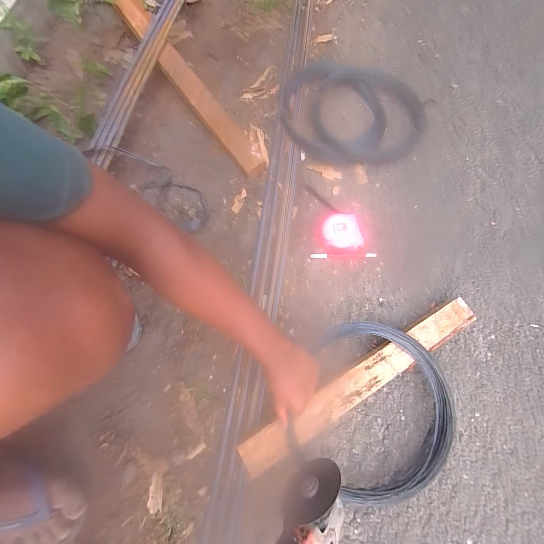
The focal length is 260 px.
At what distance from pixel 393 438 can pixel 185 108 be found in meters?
0.897

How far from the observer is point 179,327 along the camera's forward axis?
542 millimetres

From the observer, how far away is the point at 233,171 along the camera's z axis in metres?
0.642

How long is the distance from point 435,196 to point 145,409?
78.6 cm

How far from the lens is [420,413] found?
495 mm

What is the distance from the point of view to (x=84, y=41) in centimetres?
76.0

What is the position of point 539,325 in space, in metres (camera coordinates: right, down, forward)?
(0.549, 0.111, 0.535)

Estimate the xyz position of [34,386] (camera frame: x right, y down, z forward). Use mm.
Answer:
(-123, 59, 136)

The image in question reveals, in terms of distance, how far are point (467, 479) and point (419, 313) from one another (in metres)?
0.293

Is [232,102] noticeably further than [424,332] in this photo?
Yes

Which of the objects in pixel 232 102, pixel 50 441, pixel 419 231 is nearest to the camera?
pixel 50 441

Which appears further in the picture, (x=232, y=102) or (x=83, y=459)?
(x=232, y=102)

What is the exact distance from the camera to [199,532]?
43.7 centimetres

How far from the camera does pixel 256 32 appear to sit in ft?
2.605

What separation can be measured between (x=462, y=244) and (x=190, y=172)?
2.177ft

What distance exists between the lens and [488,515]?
44.3 centimetres

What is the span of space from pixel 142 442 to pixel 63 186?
47.6 cm

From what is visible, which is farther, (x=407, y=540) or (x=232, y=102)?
(x=232, y=102)

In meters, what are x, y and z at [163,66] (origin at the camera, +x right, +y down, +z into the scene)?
(-0.287, -0.545, 0.693)

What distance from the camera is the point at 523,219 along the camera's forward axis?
0.611m

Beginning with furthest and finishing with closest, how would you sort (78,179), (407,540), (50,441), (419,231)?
(419,231), (50,441), (407,540), (78,179)

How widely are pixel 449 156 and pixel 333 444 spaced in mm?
714

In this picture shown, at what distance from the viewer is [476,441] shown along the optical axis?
47.6 cm
